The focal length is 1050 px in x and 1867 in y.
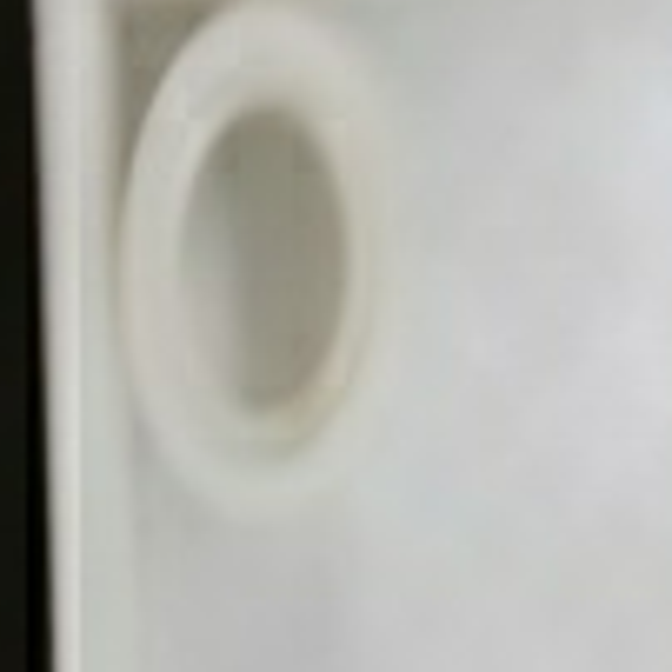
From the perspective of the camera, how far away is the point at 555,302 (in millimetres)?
147

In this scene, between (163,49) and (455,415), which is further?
(455,415)

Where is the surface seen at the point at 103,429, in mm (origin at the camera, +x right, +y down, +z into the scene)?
(-28, 6, 124)

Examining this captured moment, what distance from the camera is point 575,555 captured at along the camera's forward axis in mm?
149

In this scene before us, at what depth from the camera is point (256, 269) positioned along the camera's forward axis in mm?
139

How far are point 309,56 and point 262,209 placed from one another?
20 millimetres

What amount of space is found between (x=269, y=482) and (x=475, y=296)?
0.035m

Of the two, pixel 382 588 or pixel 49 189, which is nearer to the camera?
pixel 49 189

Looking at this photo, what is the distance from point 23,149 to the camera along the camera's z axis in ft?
0.474

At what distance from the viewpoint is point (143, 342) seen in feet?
0.398

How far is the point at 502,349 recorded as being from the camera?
0.147m

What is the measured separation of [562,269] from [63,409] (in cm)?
6.9

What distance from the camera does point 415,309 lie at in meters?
0.146

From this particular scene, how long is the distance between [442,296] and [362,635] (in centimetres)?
2.9

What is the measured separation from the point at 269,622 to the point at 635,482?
0.170 feet

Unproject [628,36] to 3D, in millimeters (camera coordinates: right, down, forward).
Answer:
(39, -22, 147)

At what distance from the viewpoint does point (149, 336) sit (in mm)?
121

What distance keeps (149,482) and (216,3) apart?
43 mm

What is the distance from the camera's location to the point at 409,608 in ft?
0.485

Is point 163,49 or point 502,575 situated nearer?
point 163,49

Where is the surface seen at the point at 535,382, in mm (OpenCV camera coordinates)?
(27, 4, 148)
